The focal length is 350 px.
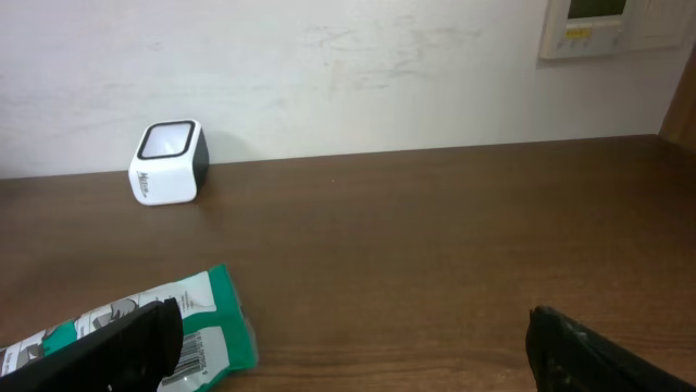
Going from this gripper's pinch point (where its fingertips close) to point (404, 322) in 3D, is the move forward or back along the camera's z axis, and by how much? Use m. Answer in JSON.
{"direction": "forward", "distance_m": 0.209}

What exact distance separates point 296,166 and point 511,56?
1.268ft

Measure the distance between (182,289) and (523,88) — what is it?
22.52 inches

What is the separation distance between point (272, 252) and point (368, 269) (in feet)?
0.371

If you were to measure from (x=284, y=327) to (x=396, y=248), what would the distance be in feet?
0.492

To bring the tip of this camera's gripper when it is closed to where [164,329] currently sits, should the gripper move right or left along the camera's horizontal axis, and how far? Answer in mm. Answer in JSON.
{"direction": "left", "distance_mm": 47}

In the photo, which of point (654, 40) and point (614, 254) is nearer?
point (614, 254)

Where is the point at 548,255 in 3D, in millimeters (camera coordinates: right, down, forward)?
(213, 63, 366)

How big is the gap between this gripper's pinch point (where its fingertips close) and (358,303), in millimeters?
242

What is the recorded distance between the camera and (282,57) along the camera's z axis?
54.5cm

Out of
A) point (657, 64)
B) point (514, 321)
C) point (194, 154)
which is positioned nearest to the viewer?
point (514, 321)

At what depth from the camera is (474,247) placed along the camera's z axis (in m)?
0.386

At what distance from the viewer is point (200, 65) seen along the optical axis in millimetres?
551

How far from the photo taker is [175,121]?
56.3cm

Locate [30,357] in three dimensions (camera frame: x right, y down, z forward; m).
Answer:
(-0.248, 0.129, 0.277)

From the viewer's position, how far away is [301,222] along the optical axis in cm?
45.4

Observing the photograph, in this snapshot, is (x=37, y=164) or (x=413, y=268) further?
(x=37, y=164)

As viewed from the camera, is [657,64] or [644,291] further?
[657,64]

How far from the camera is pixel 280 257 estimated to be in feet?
1.292

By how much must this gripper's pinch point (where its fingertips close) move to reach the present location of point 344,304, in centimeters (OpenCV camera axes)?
(0.0, 6.7, 23.2)

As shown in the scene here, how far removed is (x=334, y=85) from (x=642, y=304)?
46.9 cm

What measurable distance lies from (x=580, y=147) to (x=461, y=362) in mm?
496

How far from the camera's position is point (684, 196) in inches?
17.57

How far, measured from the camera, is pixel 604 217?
42.0 centimetres

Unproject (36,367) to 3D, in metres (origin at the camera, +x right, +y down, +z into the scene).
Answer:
(-0.054, 0.030, 0.061)

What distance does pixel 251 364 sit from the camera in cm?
26.8

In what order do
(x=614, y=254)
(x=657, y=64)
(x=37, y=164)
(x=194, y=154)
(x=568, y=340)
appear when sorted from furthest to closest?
1. (x=37, y=164)
2. (x=657, y=64)
3. (x=194, y=154)
4. (x=614, y=254)
5. (x=568, y=340)
